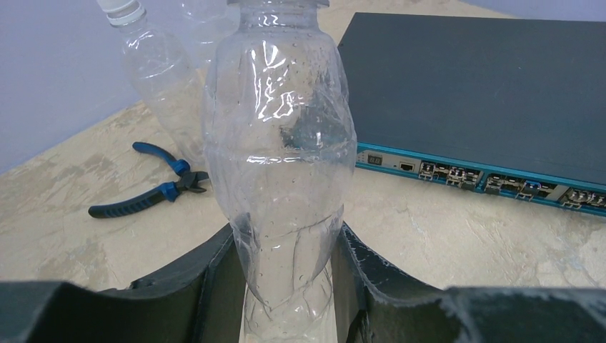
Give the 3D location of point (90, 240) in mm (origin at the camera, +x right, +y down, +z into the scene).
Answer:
(-258, 81, 364)

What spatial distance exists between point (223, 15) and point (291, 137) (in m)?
0.336

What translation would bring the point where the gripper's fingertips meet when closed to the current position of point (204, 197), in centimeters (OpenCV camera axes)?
(-12.0, 0.6, 23.2)

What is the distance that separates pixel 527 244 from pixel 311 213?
289mm

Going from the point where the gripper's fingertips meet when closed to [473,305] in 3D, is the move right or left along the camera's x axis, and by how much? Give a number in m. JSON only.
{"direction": "right", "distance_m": 0.025}

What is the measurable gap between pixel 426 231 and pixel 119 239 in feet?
1.131

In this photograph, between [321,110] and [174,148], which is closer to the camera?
[321,110]

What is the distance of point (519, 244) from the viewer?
0.963 ft

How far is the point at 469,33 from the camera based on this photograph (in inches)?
17.22

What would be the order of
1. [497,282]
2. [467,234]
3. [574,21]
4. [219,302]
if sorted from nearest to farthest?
[219,302]
[497,282]
[467,234]
[574,21]

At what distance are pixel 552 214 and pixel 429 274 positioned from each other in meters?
0.142

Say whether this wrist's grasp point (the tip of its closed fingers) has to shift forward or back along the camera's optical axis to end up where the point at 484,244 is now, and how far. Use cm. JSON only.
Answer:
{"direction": "forward", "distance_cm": 15.0}

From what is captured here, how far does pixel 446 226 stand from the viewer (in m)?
0.315

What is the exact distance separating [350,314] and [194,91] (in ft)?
1.035

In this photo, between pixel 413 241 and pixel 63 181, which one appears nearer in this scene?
pixel 413 241

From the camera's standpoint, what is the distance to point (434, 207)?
1.081ft

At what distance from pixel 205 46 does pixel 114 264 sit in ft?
0.910

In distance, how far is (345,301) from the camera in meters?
0.087

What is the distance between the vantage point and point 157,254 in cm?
34.1

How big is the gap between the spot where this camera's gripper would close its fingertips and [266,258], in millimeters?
44

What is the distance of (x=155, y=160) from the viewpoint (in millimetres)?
432

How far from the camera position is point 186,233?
35.2 centimetres

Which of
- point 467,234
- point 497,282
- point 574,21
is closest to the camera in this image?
point 497,282

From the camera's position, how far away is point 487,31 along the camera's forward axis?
0.434 meters

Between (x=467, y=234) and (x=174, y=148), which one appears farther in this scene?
(x=174, y=148)

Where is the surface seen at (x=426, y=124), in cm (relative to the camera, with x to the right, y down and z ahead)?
(13.4, -5.4, 34.5)

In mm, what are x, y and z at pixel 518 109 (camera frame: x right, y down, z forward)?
(235, -70, 339)
